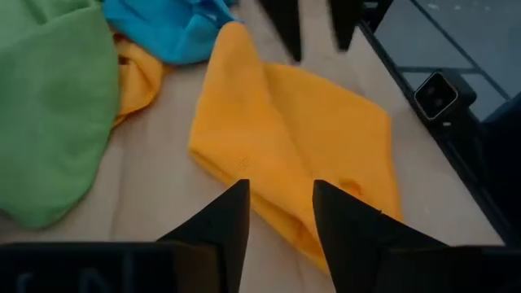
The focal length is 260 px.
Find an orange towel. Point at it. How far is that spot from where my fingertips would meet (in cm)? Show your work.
Where the fingertips would meet: at (286, 195), depth ≈ 11.0 cm
Orange towel: at (142, 69), depth ≈ 27.2 cm
Forward = object depth - fingertip depth = 27.2 - 11.0 = 16.2 cm
Right of the fingertips ≈ -13.5 cm
Down from the fingertips ≈ -10.1 cm
Total distance = √(forward² + right² + down²) = √(16.2² + (-13.5)² + (-10.1)²) = 23.4 cm
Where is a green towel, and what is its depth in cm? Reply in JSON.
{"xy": [59, 56], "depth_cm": 22.4}
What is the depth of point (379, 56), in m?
0.379
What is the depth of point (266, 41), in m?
0.353
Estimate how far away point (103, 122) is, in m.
0.232
